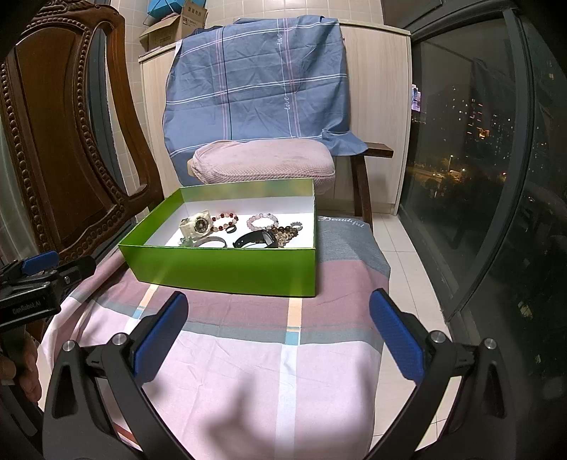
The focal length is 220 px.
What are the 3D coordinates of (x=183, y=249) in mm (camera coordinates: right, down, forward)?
(-110, 22, 232)

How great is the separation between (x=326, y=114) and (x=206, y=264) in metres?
0.952

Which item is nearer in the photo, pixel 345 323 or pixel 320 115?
pixel 345 323

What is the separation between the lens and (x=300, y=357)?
186 mm

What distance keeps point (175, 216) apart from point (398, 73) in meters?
1.168

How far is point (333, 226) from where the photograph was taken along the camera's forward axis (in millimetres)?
369

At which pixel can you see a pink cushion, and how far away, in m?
(264, 161), 0.492 m

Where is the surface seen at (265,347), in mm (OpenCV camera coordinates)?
(-15, 119, 200)

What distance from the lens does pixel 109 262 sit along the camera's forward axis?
27.7 centimetres

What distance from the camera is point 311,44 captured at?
738 mm

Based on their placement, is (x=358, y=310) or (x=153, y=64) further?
(x=153, y=64)

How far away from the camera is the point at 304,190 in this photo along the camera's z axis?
1.271 ft

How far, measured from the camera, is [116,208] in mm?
310

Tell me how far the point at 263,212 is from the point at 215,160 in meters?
0.228

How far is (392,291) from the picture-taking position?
761 millimetres

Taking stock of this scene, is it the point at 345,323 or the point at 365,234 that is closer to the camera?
the point at 345,323

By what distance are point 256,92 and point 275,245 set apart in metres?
0.920

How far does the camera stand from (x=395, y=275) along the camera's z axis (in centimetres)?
82.8
